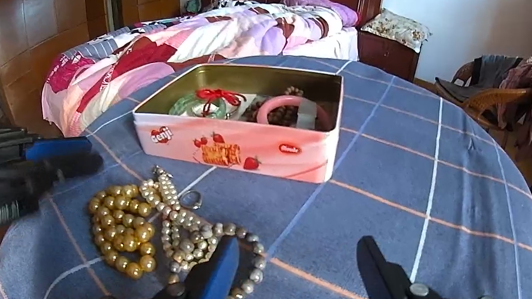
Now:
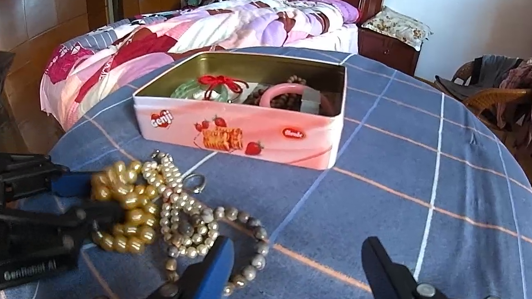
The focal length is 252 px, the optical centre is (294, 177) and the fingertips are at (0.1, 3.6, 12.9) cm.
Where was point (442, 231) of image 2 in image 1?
[438, 241]
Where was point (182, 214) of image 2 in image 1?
[182, 230]
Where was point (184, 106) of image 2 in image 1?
[183, 123]
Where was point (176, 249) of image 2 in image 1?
[177, 265]
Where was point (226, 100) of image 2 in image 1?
[224, 115]
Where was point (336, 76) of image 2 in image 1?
[333, 86]
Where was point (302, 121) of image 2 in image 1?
[297, 136]
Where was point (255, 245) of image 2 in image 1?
[252, 259]
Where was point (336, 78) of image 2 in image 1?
[333, 88]
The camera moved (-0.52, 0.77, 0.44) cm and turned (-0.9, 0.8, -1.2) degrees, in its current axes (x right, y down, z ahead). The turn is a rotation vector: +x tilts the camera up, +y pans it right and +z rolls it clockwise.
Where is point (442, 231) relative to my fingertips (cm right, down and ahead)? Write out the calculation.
Match in image 1: (438, 241)
Lens distortion: too large to triangulate
Estimated depth ≈ 15.8 cm
Right of the camera ≈ 10.9 cm
Down from the camera ≈ 4.0 cm
Offset = (right, down, depth) - fingertips = (10.9, 4.0, 15.8) - (0.1, 3.6, 12.9) = (10.8, 0.4, 2.9) cm
Between the fingers? no
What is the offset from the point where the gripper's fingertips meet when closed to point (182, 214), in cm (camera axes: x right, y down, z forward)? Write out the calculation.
Match in image 1: (182, 230)
Lens distortion: too large to triangulate
Estimated depth ≈ 15.0 cm
Right of the camera ≈ -7.2 cm
Down from the camera ≈ 2.4 cm
Offset = (right, down, depth) - fingertips = (-7.2, 2.4, 15.0) - (0.1, 3.6, 12.9) = (-7.3, -1.2, 2.1) cm
Between the fingers? no
